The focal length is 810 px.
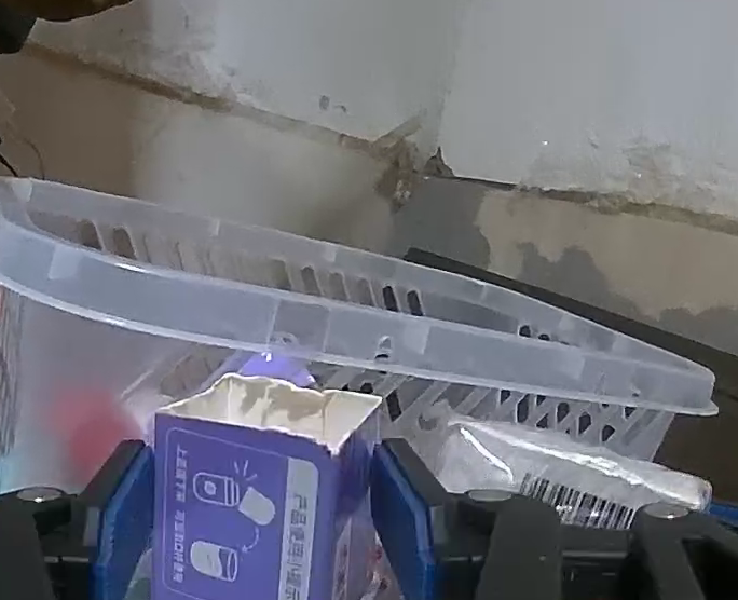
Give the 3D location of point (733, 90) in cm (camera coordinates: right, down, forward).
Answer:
(57.0, -31.4, 112.6)

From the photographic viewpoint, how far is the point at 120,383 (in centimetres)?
20.7

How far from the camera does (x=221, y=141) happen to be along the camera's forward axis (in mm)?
1116

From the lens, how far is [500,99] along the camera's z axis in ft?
4.562

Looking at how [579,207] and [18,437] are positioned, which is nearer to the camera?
[18,437]

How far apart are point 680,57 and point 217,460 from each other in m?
1.251

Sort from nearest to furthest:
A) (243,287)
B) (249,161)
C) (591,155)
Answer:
(243,287)
(249,161)
(591,155)

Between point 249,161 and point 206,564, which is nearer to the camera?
point 206,564

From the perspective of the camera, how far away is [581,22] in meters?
1.300

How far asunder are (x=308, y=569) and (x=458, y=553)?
3.2 cm

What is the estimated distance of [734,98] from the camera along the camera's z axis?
1.125 meters

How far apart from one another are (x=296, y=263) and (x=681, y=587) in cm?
33.6

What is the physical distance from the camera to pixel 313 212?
1.280 meters

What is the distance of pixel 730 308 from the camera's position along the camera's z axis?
43.32 inches

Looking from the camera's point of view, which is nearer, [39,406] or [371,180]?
[39,406]

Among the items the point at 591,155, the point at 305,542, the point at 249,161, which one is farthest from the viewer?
the point at 591,155

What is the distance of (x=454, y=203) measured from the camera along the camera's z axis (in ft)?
4.663

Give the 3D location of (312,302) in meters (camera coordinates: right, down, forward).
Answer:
(-0.015, 0.001, 0.214)

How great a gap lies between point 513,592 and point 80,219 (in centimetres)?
31.3

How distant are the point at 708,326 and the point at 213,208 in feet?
2.444

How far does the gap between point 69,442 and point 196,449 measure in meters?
0.098

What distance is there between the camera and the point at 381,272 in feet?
1.423

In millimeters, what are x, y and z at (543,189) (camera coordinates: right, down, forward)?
(293, -181, 1319)
